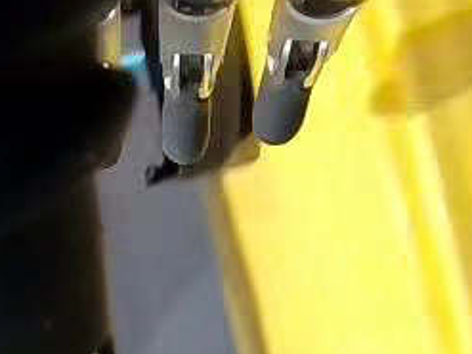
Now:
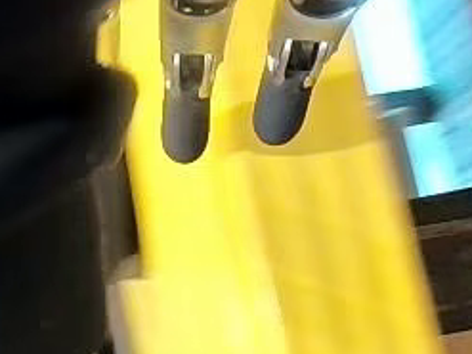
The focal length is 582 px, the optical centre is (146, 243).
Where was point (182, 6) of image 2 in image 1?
on the gripper
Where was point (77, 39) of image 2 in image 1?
on the gripper
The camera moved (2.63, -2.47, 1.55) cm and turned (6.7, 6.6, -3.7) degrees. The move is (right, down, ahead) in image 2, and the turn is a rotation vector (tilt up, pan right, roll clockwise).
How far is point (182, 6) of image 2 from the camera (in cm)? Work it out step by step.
In image 1: it moves with the camera, so can't triangulate
Depth by eye ≈ 12.9 cm
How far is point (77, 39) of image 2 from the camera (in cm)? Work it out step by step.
In image 1: it moves with the camera, so can't triangulate
Depth by eye ≈ 6.2 cm
